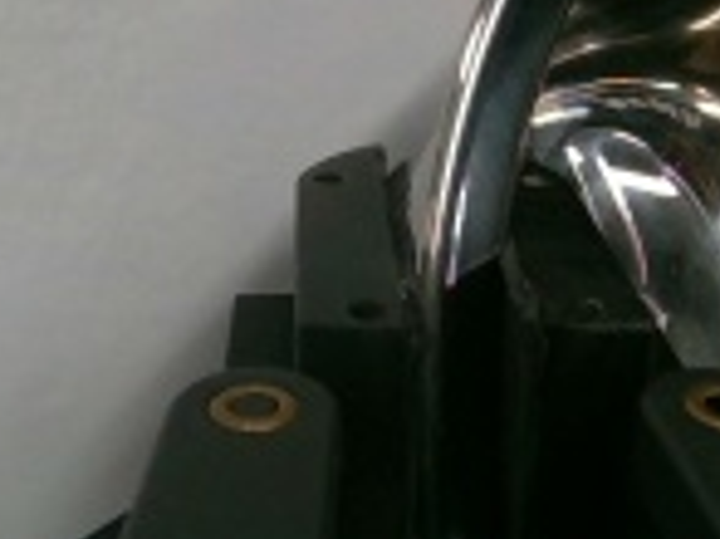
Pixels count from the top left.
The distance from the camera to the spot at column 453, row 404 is 8.8 centimeters.
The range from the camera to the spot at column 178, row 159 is 13.4 centimeters.
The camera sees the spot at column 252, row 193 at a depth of 13.9 centimeters.
